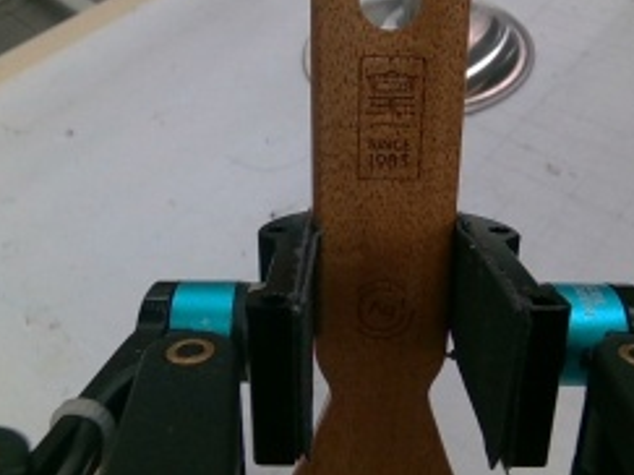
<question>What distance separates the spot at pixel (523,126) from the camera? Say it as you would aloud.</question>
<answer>thirty-two centimetres</answer>
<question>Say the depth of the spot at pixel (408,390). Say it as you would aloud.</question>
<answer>ten centimetres</answer>
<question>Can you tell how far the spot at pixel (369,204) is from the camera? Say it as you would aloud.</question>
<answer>nine centimetres</answer>
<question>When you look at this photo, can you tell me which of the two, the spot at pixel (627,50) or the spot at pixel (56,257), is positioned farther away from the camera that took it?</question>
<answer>the spot at pixel (627,50)</answer>
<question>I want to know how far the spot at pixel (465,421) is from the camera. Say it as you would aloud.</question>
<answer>twenty-one centimetres</answer>
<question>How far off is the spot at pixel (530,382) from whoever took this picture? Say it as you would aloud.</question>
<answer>seven centimetres</answer>
